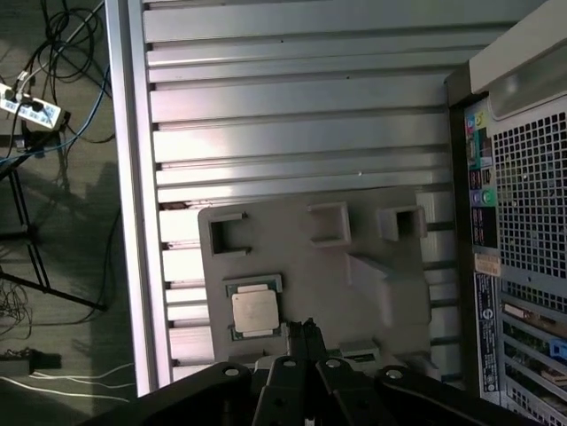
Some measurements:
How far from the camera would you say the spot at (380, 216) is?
345 mm
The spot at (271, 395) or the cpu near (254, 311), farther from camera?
the cpu near (254, 311)
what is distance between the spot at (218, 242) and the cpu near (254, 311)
74 mm
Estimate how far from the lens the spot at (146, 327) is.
352 mm
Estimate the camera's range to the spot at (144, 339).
350 mm
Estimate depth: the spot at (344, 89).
351 mm
